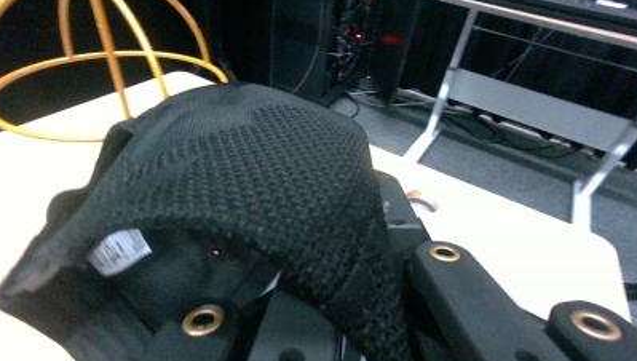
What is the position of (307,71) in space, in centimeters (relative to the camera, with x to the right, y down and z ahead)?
(-5.3, -53.0, 168.9)

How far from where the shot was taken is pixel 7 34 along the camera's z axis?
0.985m

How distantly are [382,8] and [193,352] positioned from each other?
2.128 meters

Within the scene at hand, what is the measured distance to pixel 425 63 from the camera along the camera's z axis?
2.063m

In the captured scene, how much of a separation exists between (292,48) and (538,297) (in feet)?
5.031

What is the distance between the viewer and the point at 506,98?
1.547m

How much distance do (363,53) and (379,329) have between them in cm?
219.3

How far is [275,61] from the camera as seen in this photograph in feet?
5.721

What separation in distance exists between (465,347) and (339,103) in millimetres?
2046

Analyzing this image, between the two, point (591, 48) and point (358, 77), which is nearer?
point (591, 48)

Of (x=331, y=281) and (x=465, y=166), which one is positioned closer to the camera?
(x=331, y=281)

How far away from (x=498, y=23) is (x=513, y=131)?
63.4 cm

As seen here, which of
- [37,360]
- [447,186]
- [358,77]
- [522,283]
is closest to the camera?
[37,360]

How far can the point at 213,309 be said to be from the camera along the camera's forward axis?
0.063 m

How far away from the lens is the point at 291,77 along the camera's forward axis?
5.751 ft

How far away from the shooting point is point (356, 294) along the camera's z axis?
0.209ft

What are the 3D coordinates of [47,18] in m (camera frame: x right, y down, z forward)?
(-0.804, -0.481, 1.040)

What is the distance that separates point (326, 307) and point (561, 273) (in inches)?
18.14

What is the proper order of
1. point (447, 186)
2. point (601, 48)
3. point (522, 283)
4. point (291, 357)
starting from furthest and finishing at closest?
point (601, 48) → point (447, 186) → point (522, 283) → point (291, 357)

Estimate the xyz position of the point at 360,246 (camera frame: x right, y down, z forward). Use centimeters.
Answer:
(0.8, 1.3, 6.8)

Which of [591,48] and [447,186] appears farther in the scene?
[591,48]

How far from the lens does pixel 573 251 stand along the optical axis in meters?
0.438

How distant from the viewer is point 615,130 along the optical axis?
1381 mm
